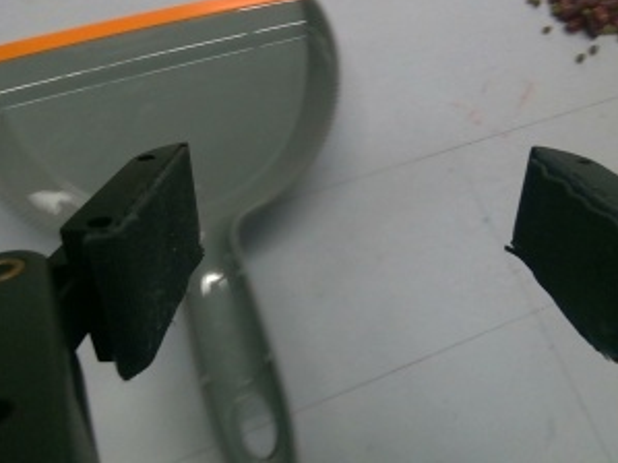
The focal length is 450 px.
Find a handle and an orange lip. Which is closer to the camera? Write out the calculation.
Handle: pixel (244, 395), depth ≈ 18.9 cm
Orange lip: pixel (34, 44), depth ≈ 23.8 cm
Comparison: 18.9 < 23.8
Closer: handle
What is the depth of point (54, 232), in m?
0.207
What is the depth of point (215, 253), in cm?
20.1
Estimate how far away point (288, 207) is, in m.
0.222
